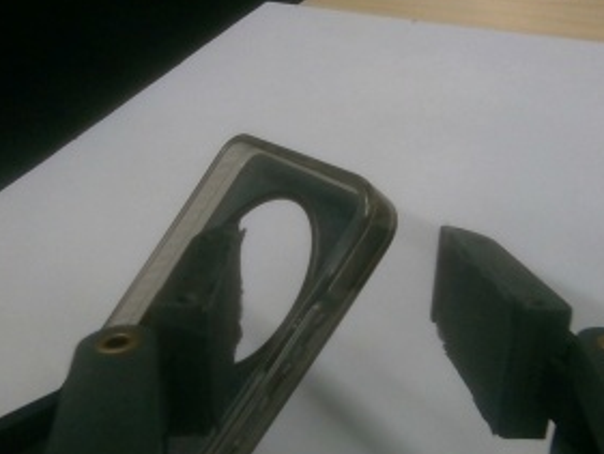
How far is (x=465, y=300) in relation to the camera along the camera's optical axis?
0.294ft

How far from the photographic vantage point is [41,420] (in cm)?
6.4

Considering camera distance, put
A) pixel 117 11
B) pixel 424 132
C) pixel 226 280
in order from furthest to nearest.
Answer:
1. pixel 117 11
2. pixel 424 132
3. pixel 226 280

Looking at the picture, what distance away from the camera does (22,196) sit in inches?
14.80

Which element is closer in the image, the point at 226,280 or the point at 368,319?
the point at 226,280

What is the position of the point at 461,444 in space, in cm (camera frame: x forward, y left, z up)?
(16.3, -5.6, -7.6)

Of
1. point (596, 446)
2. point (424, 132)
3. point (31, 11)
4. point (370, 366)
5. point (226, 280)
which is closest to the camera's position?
point (596, 446)

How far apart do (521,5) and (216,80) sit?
26.1 cm

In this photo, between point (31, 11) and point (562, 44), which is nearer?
point (562, 44)

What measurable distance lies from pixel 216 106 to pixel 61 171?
141 mm

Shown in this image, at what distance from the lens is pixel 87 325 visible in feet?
0.843

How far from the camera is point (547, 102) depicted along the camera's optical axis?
265mm

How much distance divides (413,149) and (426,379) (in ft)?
0.459

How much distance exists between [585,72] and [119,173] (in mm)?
319

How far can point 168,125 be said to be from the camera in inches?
15.02

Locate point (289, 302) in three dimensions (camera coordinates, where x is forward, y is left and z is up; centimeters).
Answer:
(22.6, 0.6, -3.6)

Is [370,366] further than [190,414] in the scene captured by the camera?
Yes

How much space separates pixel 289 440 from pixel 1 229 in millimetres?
293

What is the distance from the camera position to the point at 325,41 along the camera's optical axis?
0.399 m

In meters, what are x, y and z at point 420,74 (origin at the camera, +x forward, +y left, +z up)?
(0.323, -0.081, 0.105)

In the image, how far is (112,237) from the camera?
0.304 metres

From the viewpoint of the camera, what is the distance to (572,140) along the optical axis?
24.1cm

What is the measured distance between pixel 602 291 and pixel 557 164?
76 mm
